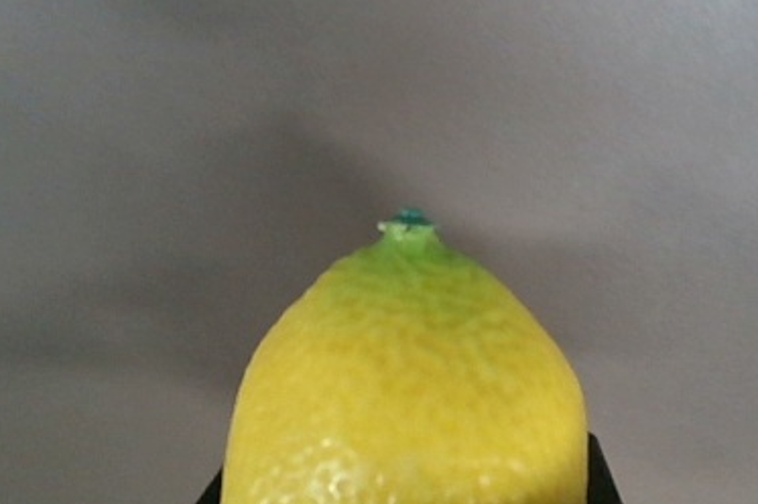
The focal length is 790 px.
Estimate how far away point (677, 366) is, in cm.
22.1
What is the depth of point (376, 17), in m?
0.195
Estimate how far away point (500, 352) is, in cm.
12.0
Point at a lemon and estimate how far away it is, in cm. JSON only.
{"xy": [405, 476], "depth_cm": 10.5}
